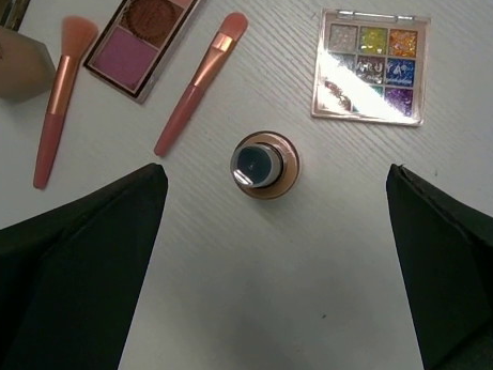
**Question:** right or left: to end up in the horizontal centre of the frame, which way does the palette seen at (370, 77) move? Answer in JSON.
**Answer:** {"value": "left"}

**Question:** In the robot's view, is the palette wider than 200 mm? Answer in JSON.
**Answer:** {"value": false}

